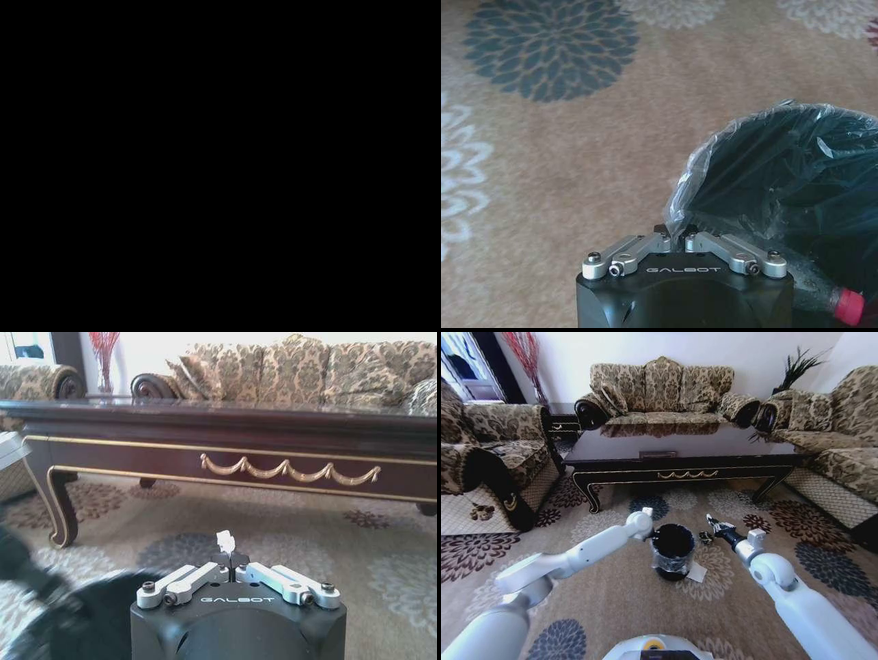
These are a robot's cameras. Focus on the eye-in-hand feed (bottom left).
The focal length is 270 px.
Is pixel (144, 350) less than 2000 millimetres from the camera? No.
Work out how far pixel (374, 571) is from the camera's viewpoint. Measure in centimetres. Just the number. 88.5
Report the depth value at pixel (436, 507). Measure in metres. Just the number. 1.304
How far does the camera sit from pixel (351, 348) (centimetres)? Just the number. 202.7
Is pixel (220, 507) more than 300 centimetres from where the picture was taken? No.
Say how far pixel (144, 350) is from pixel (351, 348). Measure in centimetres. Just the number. 185.5
